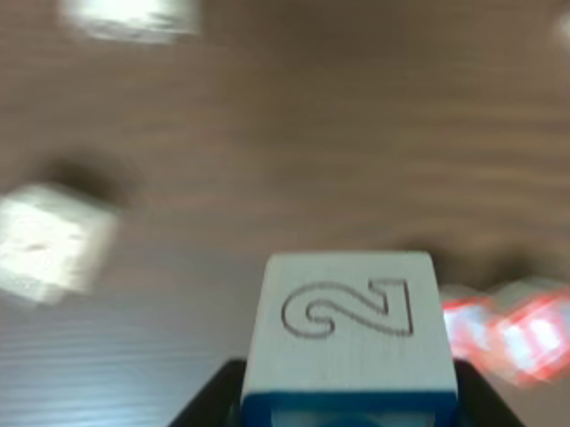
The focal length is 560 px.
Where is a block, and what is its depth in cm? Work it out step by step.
Position in the image: (351, 381)
Edges: (246, 377), (455, 377)
Span in pixels = 455 - 246 = 209 px
Physical span: about 2.9 cm
Depth = focal length * physical span / span in pixels = 560 * 2.9 / 209 = 7.8 cm
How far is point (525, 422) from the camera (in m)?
0.258
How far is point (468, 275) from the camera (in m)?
0.255
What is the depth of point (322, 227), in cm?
24.1
